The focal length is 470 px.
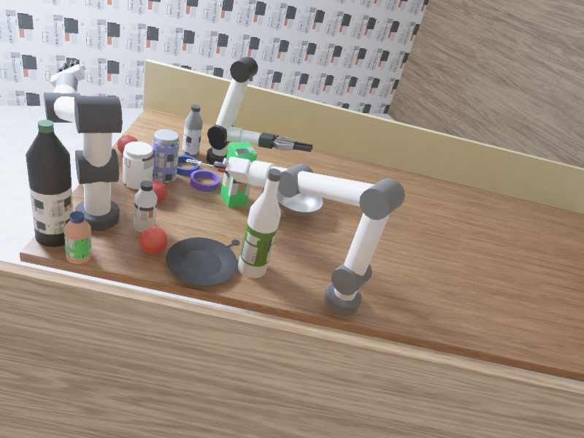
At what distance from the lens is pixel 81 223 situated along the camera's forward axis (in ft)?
3.50

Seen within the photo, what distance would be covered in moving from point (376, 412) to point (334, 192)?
0.48 m

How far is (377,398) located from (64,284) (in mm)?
571

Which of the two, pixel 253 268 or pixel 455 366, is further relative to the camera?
pixel 253 268

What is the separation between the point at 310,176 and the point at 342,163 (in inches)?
27.56

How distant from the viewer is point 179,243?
1229 mm

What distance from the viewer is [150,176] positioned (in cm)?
139.4

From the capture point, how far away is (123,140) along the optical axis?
1496 mm

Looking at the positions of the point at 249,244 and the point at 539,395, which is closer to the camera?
the point at 539,395

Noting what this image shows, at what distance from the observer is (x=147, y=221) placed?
123.5cm

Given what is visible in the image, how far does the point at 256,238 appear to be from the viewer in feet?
3.72

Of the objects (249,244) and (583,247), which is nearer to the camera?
(249,244)

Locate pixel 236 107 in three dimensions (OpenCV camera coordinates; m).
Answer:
(-0.177, -0.353, 1.478)

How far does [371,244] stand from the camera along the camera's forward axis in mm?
1063

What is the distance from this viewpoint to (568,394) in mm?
802

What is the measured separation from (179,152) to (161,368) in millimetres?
944

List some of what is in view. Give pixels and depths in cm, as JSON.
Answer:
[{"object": "jar", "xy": [137, 164], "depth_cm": 134.2}, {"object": "bottle", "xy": [144, 206], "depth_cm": 120.4}]

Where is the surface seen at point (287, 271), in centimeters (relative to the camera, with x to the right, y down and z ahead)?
(-1.3, 14.1, 126.0)
